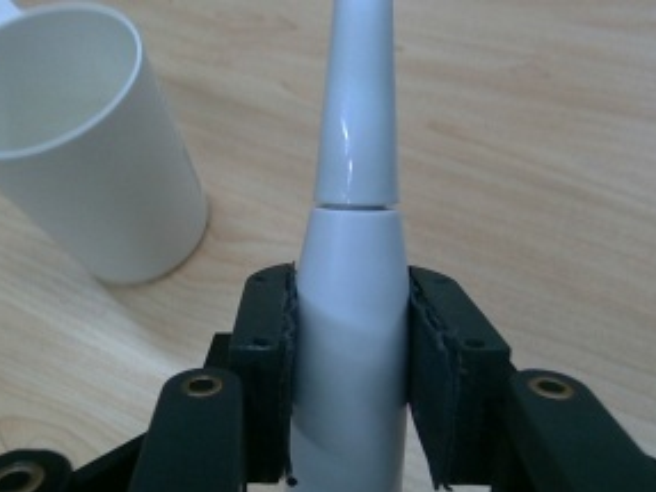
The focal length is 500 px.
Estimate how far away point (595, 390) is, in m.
0.192
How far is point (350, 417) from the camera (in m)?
0.089
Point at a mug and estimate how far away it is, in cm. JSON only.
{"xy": [49, 108], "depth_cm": 20.7}
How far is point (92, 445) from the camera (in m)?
0.205
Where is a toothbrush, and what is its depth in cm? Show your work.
Pixel: (350, 271)
Opposite edges: (297, 272), (405, 277)
Size in the image = sqrt((405 - 297)^2 + (277 - 272)^2) = 108 px
Actual size ≈ 1.9 cm
Distance from the camera = focal length * actual size / size in the image = 500 * 1.9 / 108 = 8.8 cm
